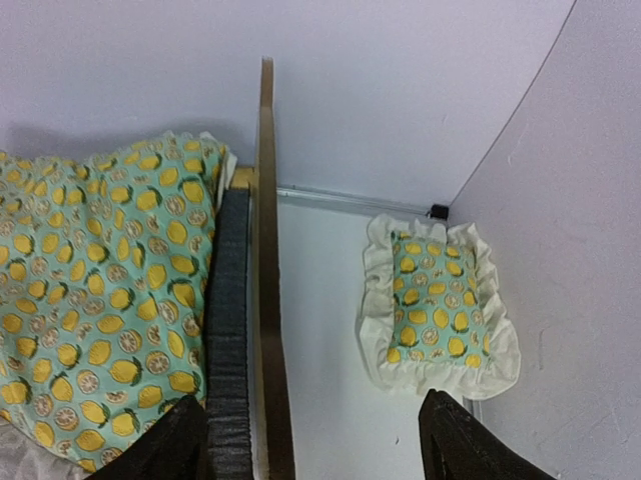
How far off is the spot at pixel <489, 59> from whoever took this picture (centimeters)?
35.8
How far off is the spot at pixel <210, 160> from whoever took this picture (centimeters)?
33.9
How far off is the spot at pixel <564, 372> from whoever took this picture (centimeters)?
27.5
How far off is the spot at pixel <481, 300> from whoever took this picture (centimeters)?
40.6
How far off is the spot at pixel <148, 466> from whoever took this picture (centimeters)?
5.8
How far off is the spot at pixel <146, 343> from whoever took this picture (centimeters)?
25.0
